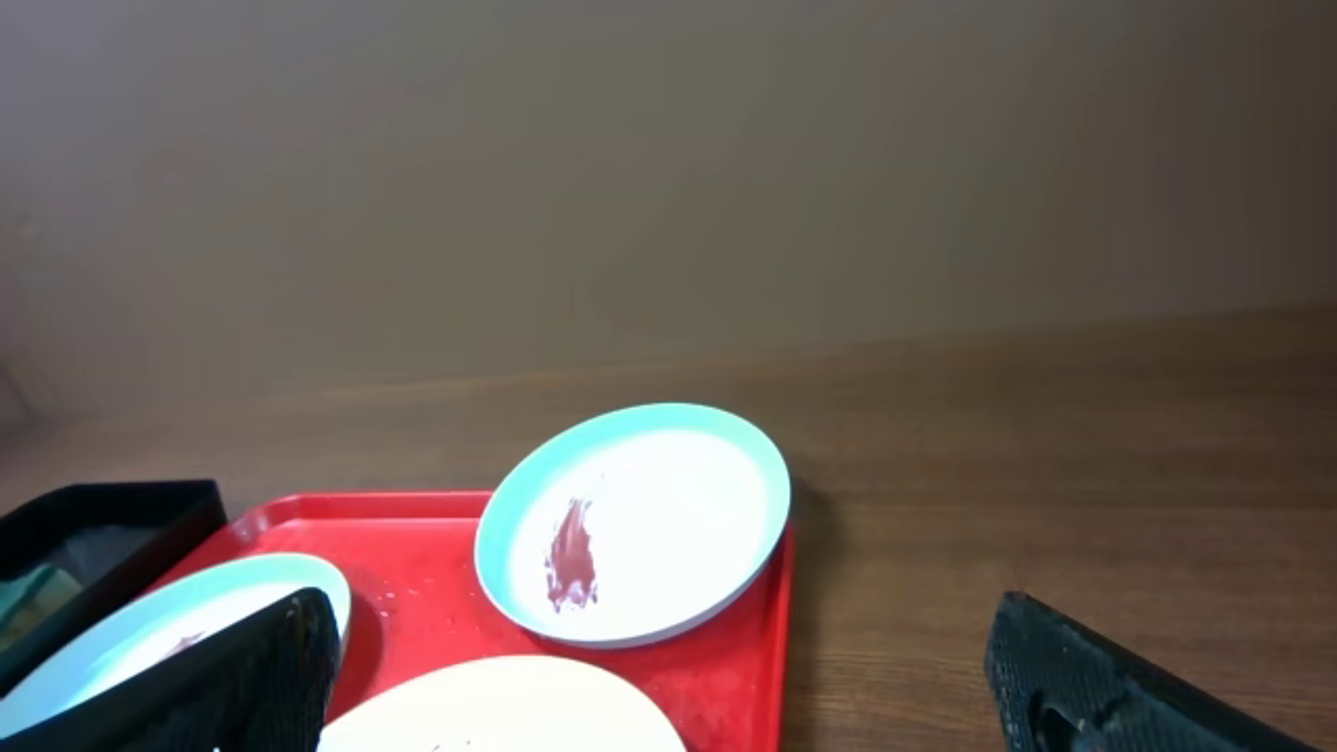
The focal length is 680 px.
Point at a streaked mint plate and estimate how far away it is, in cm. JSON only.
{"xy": [634, 519], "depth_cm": 40.0}
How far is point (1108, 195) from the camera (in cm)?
52.6
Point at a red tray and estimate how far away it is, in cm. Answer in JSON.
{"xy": [391, 535], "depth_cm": 45.3}
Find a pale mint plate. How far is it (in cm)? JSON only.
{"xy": [212, 598], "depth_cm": 41.4}
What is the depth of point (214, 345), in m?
0.757
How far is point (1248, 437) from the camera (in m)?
0.395
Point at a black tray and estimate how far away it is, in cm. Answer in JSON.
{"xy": [128, 510], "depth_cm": 52.4}
